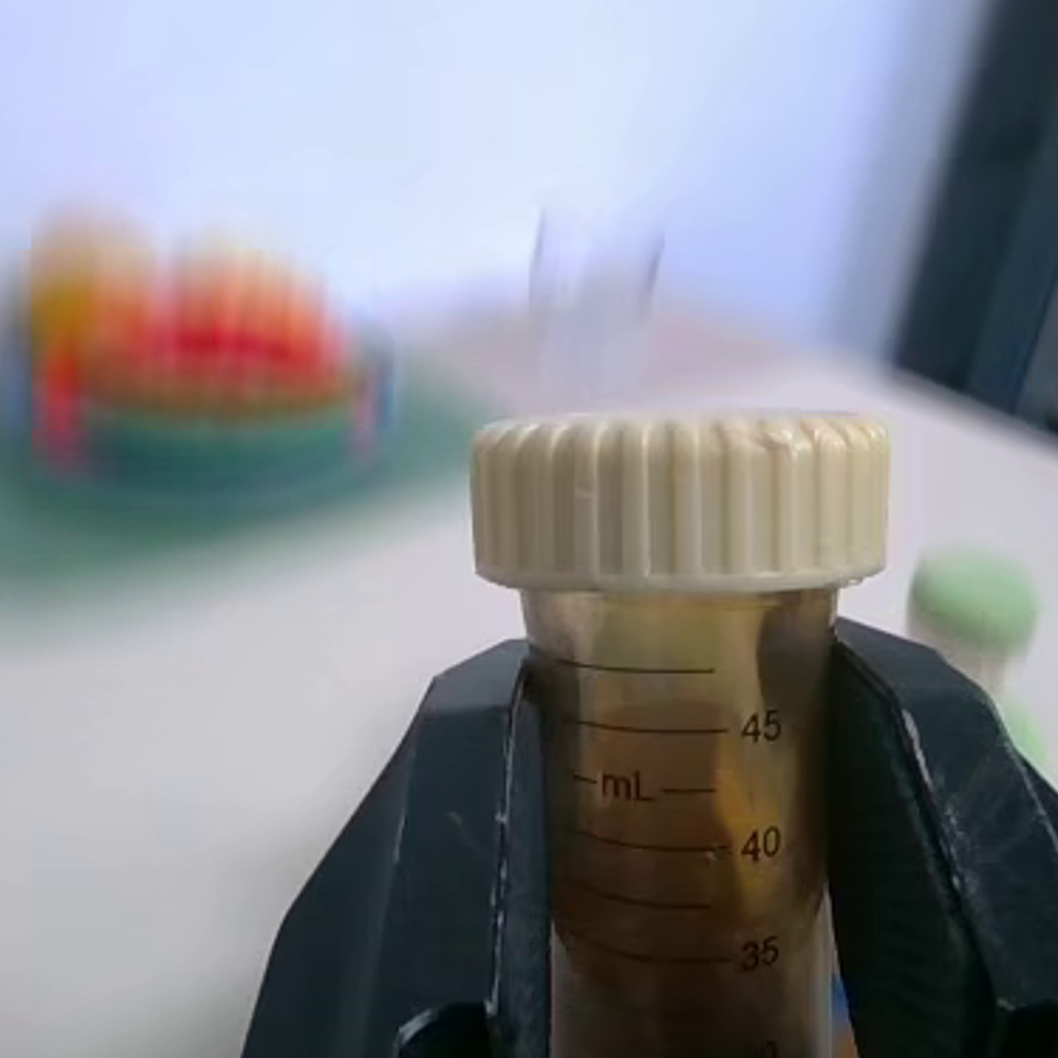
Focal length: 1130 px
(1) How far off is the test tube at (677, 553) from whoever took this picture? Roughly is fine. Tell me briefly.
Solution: 8 cm or so.
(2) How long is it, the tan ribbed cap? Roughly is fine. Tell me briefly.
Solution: About 3 cm.
